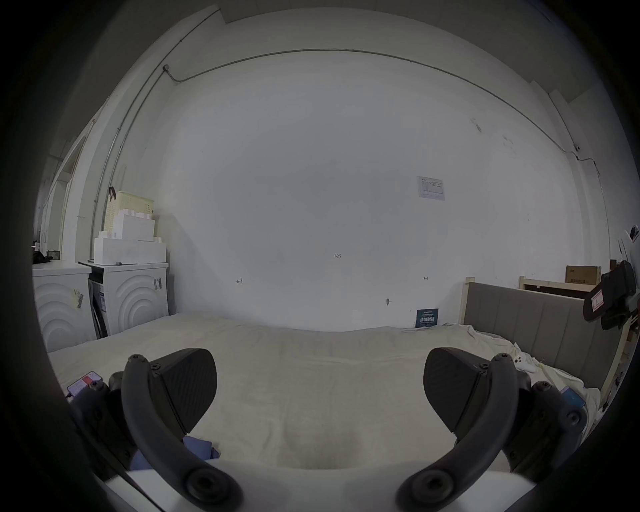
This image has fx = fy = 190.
- I need the depth offset of the point at x=316, y=103 relative to the point at x=435, y=355, please.
- That's about 42.9 inches.
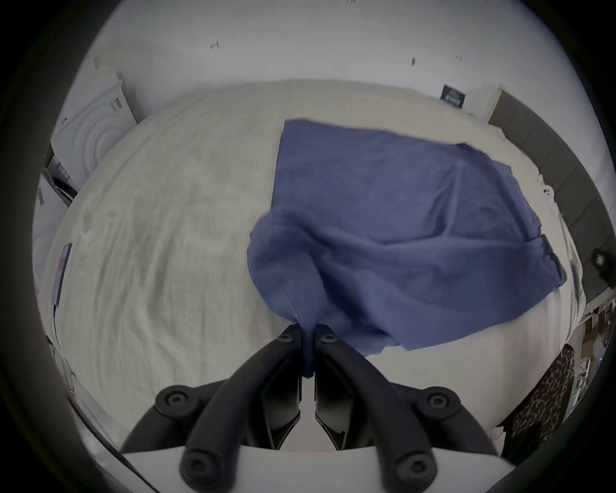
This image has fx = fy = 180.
- I need the depth offset of the point at x=360, y=139 relative to the point at x=280, y=307, please.
- That's about 4.9 inches.
